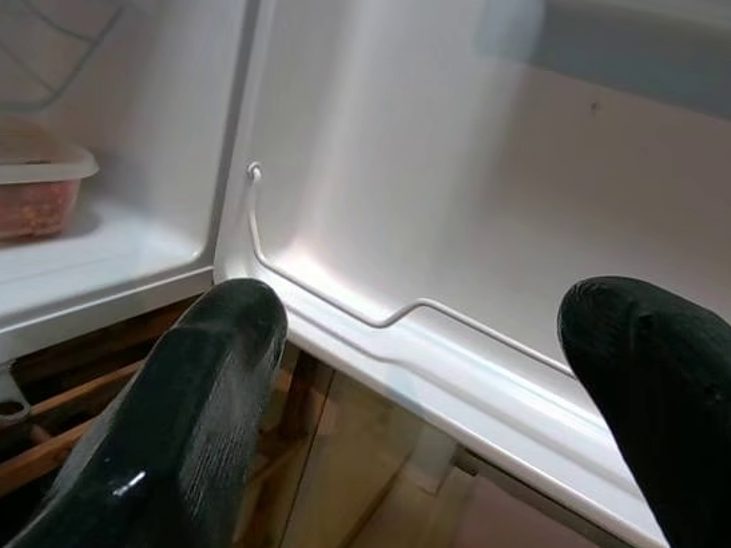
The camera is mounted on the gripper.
[request] What is the distance between the surface at (x=386, y=6) and the surface at (x=639, y=294), measured point to point (inches)? No need to be exact.
[reply] 12 inches
[request] What's the range from the camera to the surface at (x=639, y=294) (inches)? No need to be exact.
[reply] 3 inches
[request] Now determine: the surface at (x=10, y=265) or the surface at (x=547, y=7), which is farther from the camera?
[reply] the surface at (x=10, y=265)
[request] Next, the distance between the surface at (x=503, y=138) and the surface at (x=547, y=7). In inches, please. No need to be exact.
[reply] 3 inches
[request] Is the camera more than 6.4 inches away from the surface at (x=386, y=6)? (yes/no)
[reply] yes
